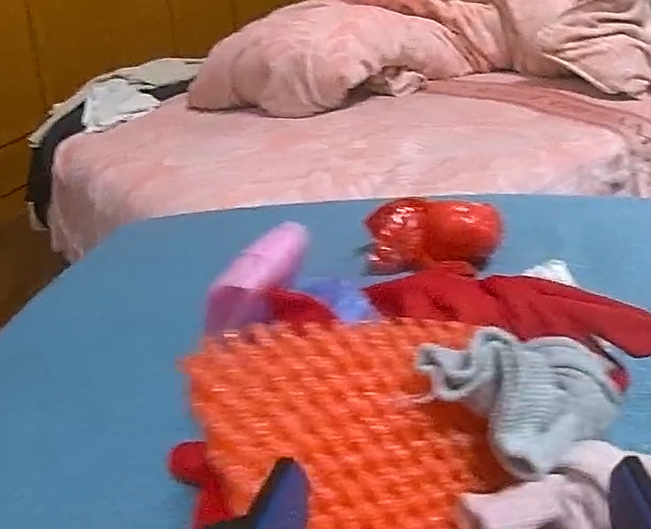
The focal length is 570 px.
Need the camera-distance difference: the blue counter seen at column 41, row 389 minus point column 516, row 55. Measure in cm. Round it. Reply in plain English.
Around -82 centimeters, I think.
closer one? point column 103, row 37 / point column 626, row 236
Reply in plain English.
Point column 626, row 236 is the nearer one.
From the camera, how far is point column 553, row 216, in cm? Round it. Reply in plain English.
Roughly 39 centimeters.
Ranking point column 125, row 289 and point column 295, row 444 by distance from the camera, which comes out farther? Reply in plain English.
Point column 125, row 289 is the more distant one.
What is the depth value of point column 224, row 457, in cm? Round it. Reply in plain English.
14 centimeters from the camera.
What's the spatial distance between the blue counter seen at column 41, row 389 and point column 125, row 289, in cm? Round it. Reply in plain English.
About 11 centimeters apart.
